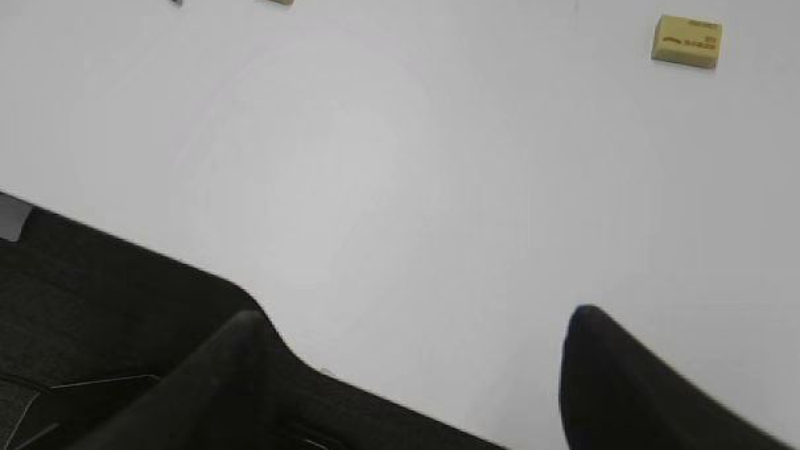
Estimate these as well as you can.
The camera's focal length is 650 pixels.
### Suppose the gripper grabbed at its current spot and missed the eraser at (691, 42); from the camera's view, was the miss to the right or left of the eraser?
(A) left
(B) right
A

### If the left and right halves of the photo were swapped, would the eraser end up in the right half?
(A) no
(B) yes
A

